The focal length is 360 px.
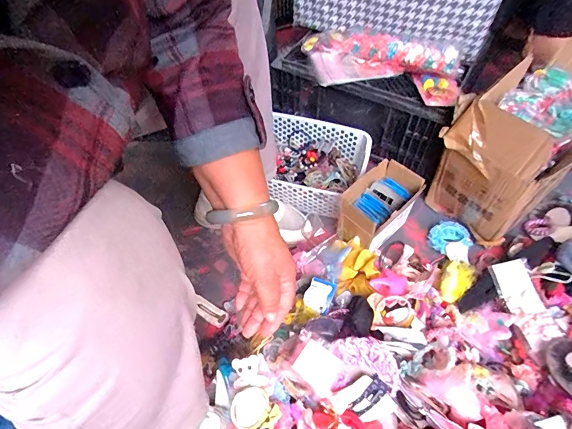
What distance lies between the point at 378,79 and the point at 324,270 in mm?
412

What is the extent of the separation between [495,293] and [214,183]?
537 millimetres

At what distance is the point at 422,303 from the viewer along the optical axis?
58.1 centimetres

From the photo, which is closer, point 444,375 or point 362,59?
point 444,375

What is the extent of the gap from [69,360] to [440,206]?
72.4cm

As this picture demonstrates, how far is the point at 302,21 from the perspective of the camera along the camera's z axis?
33.01 inches

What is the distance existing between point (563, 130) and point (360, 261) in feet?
1.335

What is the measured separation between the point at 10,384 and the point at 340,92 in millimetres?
723

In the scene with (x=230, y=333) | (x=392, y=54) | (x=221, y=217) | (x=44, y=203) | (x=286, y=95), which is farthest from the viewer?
(x=286, y=95)

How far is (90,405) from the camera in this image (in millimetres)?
214

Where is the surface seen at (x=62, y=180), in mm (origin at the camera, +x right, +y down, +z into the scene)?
(-112, -17, 179)

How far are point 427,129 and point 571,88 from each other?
0.817 ft

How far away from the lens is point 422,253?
0.699 metres

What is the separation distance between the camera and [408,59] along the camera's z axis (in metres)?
0.704

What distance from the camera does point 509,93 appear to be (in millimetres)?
668

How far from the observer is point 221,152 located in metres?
0.353

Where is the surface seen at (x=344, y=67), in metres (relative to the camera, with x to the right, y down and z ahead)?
(0.122, -0.308, 0.756)

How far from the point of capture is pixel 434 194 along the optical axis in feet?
2.471

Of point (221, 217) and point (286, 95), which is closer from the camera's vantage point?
point (221, 217)

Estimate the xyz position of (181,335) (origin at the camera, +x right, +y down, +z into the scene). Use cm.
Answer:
(-7.5, 8.7, 26.0)

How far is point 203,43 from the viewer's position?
1.040 ft

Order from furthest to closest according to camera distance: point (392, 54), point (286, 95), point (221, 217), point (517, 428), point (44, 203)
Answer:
point (286, 95) → point (392, 54) → point (517, 428) → point (221, 217) → point (44, 203)

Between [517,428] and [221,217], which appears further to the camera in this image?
[517,428]
